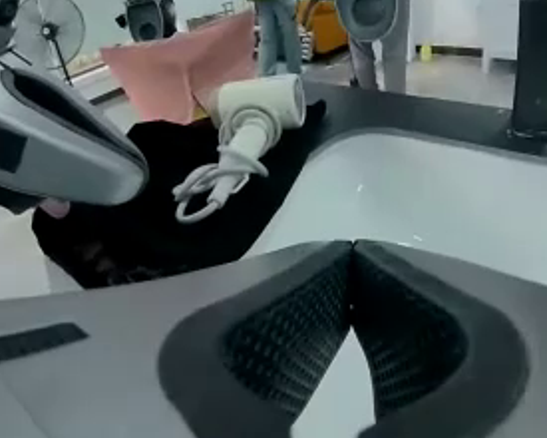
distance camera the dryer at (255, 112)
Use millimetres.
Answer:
Approx. 323 mm
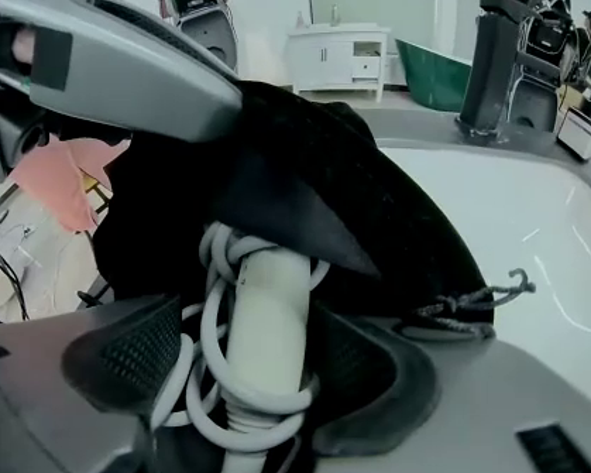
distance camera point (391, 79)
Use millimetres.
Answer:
Approx. 2175 mm
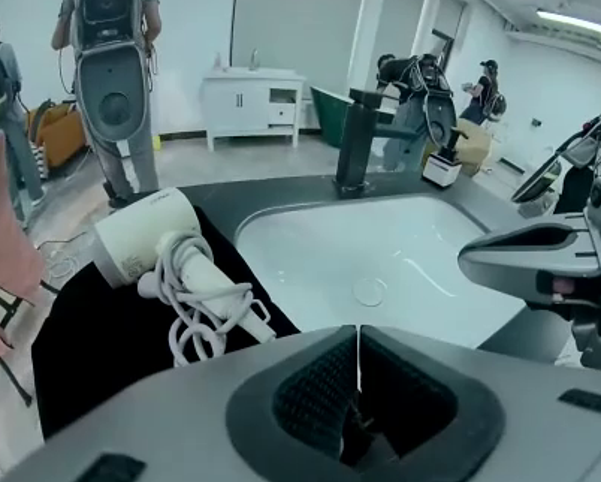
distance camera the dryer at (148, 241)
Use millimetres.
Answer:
Approx. 226 mm
